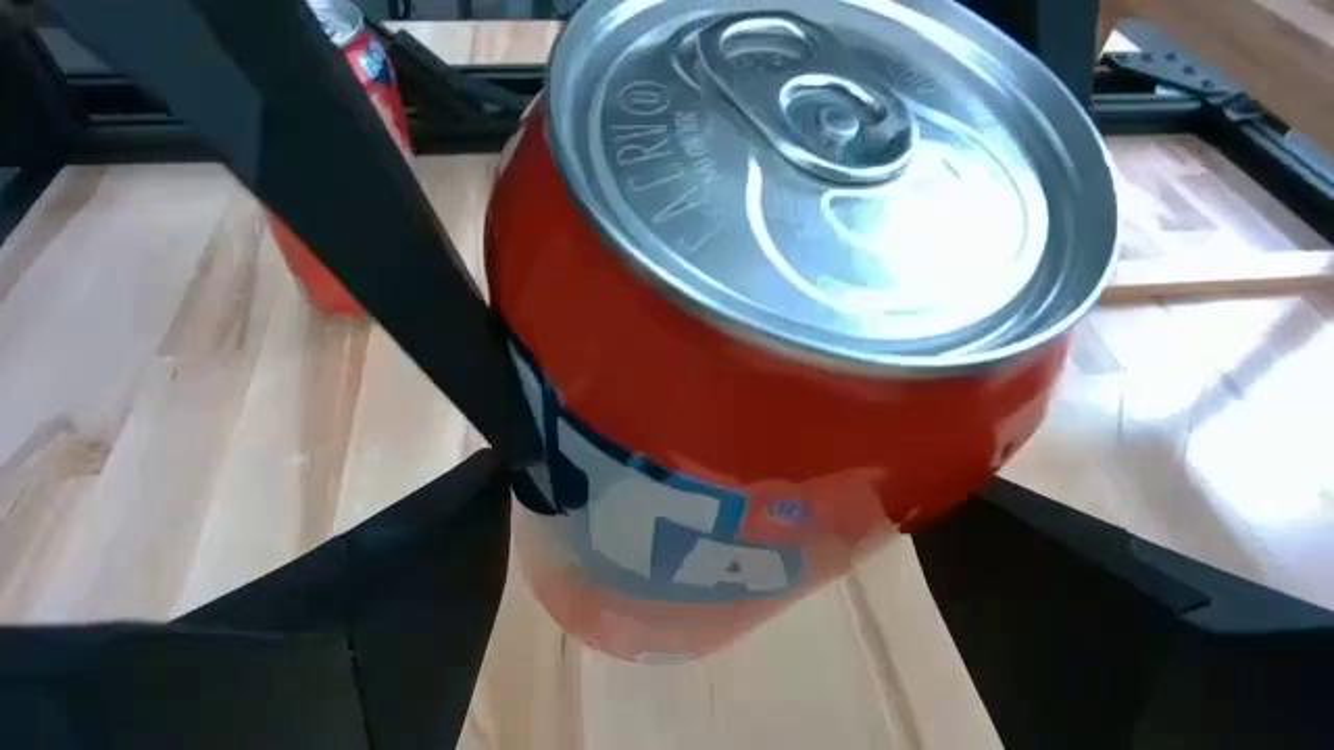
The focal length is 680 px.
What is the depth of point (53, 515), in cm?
24.0
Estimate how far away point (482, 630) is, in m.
0.090
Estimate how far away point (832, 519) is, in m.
0.071
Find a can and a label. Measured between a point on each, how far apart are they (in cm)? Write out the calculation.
Can: at (803, 215), depth ~ 6.3 cm
Label: at (651, 532), depth ~ 7.8 cm
Gap in the image plane ~ 3.6 cm
Depth gap = 7.8 - 6.3 = 1.5 cm
Straight-line distance = sqrt(gap in the image plane**2 + depth gap**2) = sqrt(3.6**2 + 1.5**2) = 3.9 cm
